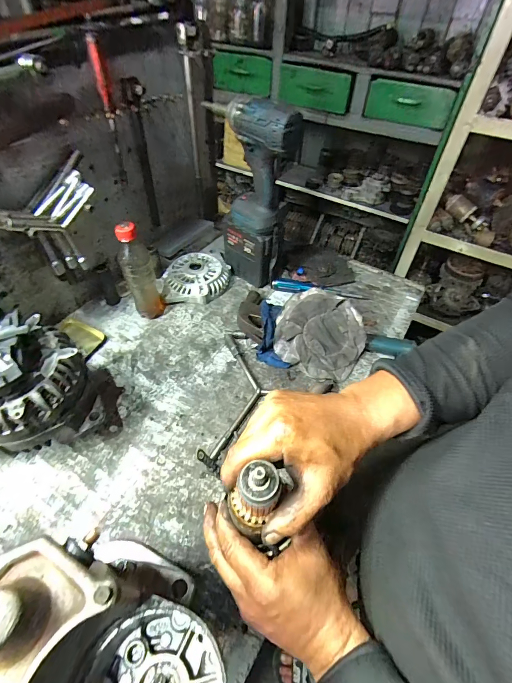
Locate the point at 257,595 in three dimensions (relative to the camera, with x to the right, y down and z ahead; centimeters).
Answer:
(0.1, 20.5, 26.9)

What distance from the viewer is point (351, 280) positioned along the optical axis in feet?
2.478

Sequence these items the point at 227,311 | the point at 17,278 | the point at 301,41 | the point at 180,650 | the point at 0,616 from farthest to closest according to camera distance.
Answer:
the point at 301,41
the point at 227,311
the point at 17,278
the point at 180,650
the point at 0,616

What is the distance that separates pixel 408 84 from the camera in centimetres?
103.9

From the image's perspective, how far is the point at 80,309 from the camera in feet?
2.229

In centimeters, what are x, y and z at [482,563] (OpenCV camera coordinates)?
(14.5, 14.2, 21.4)

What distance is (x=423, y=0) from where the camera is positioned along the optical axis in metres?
1.182

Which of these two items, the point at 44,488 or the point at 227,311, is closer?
the point at 44,488

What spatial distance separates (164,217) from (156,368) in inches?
14.26

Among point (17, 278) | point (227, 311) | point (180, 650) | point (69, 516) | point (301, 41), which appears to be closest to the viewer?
point (180, 650)

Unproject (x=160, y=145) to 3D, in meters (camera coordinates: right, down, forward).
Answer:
(-0.191, -0.392, 0.670)

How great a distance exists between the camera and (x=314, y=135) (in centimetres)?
132.6

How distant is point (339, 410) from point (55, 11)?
61.8cm

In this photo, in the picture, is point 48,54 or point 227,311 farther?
point 227,311

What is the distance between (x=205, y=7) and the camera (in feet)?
4.120

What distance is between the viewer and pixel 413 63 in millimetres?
1035

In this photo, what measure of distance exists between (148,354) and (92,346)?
10.5cm

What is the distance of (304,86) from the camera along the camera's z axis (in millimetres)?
1184

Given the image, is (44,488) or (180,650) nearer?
(180,650)

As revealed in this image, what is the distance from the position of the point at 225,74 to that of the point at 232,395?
4.377 ft

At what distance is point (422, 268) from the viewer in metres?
1.284

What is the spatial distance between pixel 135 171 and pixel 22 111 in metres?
0.213

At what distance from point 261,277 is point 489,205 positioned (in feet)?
2.682
